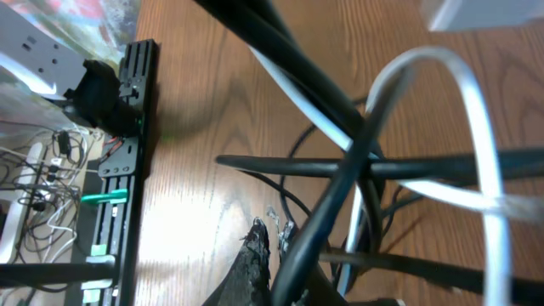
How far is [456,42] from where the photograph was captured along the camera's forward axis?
48.6 centimetres

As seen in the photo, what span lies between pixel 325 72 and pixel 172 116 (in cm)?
29.8

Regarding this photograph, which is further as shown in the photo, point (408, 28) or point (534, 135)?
point (408, 28)

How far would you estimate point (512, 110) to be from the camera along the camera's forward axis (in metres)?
0.42

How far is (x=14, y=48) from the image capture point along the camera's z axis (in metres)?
0.30

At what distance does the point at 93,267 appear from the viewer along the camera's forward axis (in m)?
0.40

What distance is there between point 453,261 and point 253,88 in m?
0.41

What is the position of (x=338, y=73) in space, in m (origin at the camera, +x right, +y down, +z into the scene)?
(0.126, -0.142, 0.500)

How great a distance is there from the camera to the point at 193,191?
461 mm

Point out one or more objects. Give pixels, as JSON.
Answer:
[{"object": "white cord", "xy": [476, 127]}, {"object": "black cable", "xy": [341, 184]}]

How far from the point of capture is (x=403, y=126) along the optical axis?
443 mm

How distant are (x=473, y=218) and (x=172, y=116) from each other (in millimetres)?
516

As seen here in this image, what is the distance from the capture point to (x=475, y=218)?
377mm

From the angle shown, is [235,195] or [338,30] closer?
[235,195]

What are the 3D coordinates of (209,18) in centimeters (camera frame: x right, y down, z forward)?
(-13.3, -29.7, 61.0)

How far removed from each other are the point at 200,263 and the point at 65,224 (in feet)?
4.80

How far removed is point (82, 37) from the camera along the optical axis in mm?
1037
